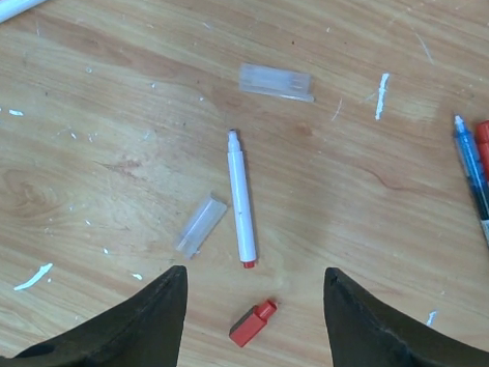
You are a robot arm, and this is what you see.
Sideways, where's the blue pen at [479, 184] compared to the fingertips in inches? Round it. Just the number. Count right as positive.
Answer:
+5
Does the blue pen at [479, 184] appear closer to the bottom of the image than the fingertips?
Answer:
no
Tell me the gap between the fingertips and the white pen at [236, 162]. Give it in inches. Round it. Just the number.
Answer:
4
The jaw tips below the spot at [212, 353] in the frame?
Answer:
no
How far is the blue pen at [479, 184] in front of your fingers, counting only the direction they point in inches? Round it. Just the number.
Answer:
3
